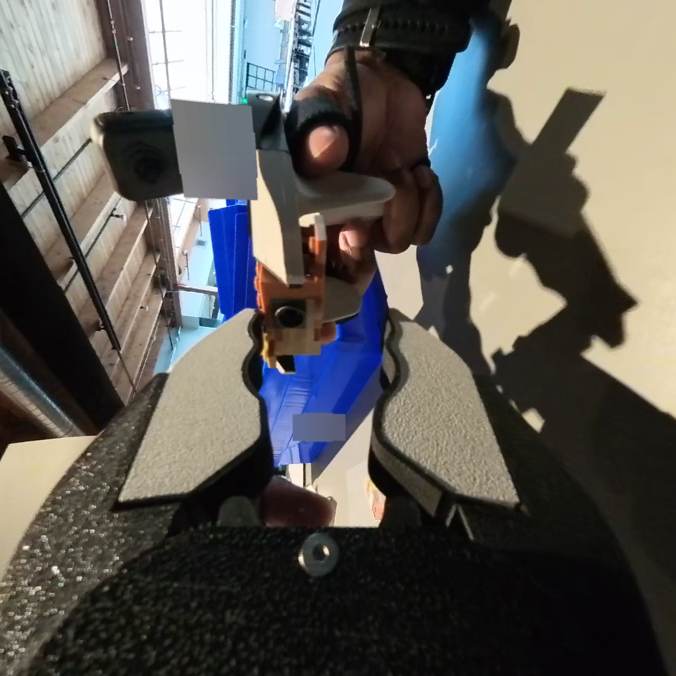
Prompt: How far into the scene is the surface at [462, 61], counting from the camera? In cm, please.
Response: Around 22.6 centimeters

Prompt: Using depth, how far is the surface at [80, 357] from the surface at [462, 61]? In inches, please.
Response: Around 160.0 inches

